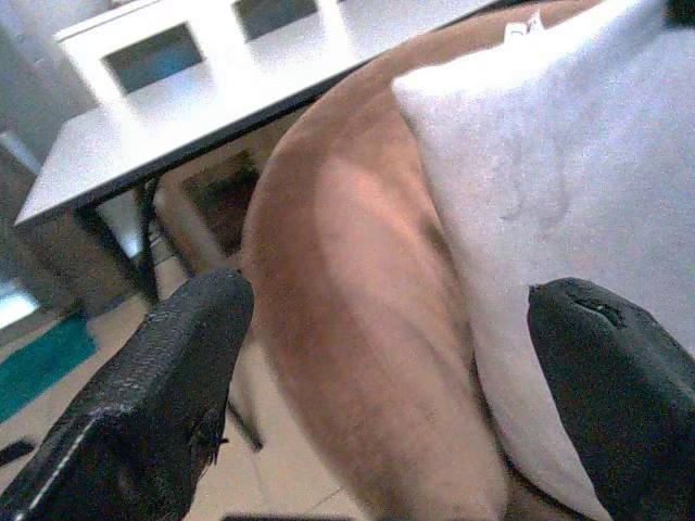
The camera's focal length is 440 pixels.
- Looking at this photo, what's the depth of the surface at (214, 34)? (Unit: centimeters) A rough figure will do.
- 105 centimeters
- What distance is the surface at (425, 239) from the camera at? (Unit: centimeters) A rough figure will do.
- 49 centimeters
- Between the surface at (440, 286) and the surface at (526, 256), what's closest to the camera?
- the surface at (526, 256)
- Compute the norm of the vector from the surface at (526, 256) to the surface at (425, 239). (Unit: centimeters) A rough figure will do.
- 21 centimeters
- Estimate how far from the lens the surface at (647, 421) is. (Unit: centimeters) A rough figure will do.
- 6 centimeters
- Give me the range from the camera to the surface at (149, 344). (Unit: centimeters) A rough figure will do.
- 7 centimeters
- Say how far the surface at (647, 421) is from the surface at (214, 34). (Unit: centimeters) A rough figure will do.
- 120 centimeters
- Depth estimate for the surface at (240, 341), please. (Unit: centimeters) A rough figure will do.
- 10 centimeters
